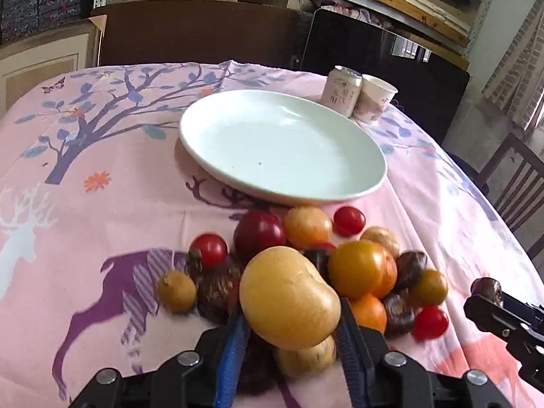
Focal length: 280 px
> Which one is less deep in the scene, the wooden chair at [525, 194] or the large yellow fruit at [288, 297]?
large yellow fruit
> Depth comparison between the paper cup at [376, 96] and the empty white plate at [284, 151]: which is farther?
paper cup
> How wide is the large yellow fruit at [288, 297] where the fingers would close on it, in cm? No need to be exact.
4
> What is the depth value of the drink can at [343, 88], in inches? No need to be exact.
17
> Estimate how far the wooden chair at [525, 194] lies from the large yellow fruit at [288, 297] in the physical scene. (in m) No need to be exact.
1.00
